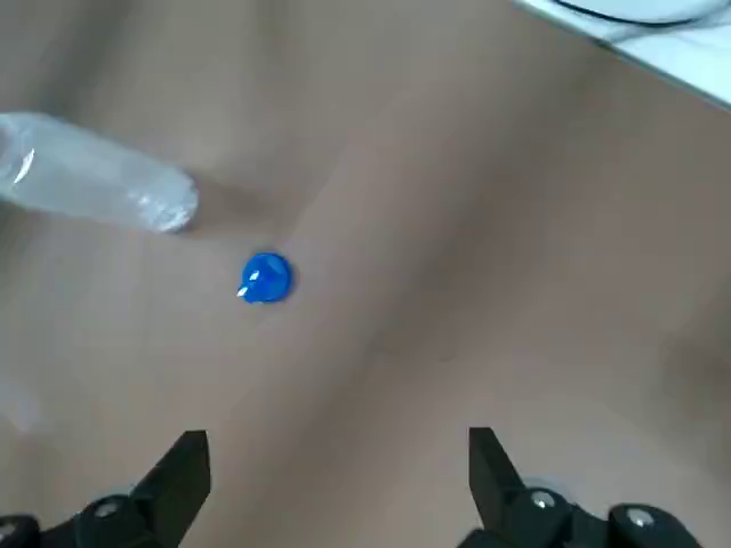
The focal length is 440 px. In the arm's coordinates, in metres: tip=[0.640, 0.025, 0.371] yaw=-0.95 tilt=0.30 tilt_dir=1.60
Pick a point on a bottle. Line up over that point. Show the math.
Bottle: at (59, 168)
Spot straight below the gripper: (440, 337)
Error right in the image ≈ -0.329 m
Error up in the image ≈ 0.171 m
Image right, in the arm's axes = (cos(yaw), sin(yaw)) = (cos(-0.95), sin(-0.95)) = (0.582, -0.813)
Image up, in the arm's axes = (-sin(yaw), cos(yaw)) = (0.813, 0.582)
Move = error right · image right + error up · image up = -0.329 · (0.582, -0.813) + 0.171 · (0.813, 0.582) = (-0.052, 0.367) m
New position = tip + move = (0.640, 0.025) + (-0.052, 0.367) = (0.588, 0.392) m
Distance to move = √((-0.052)² + 0.367²) = 0.371 m
Lined up before the move (within 0.02 m)? 0.371 ≥ 0.02, so no
